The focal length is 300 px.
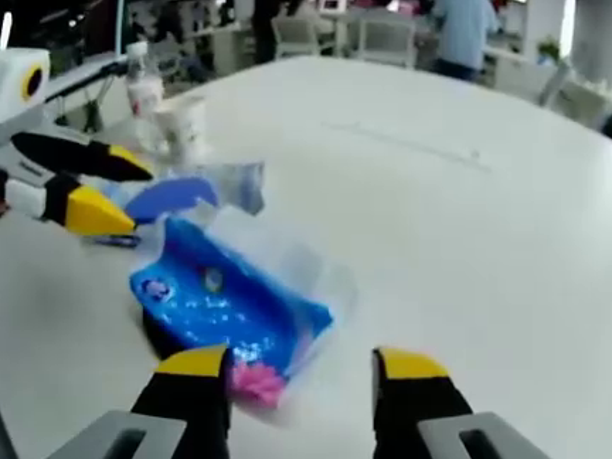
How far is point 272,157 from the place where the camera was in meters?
0.39

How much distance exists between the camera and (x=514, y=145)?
16.77 inches

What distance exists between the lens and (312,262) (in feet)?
0.58

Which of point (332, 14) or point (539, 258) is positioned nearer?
point (539, 258)

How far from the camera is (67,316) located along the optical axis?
0.20 m

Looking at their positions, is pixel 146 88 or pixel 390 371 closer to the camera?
pixel 390 371

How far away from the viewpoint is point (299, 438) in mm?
144

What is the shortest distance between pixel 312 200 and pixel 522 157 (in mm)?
369

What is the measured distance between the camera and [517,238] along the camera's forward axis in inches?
10.14

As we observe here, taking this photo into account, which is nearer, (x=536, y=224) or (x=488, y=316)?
(x=488, y=316)

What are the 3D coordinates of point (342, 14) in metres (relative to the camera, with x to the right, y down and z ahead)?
(0.425, -2.371, 2.691)

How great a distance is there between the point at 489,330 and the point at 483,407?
62 mm

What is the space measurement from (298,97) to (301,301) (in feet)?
1.75

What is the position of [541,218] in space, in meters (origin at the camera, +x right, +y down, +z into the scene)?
(0.283, -0.009, 0.278)

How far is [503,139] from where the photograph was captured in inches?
17.36

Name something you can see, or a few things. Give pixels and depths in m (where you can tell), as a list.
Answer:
- clear bottle (143, 82)
- blue tissue pack (216, 309): 0.182 m
- paper cup (182, 129): 0.350 m

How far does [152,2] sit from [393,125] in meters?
5.87

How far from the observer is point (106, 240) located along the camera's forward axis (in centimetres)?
26.7
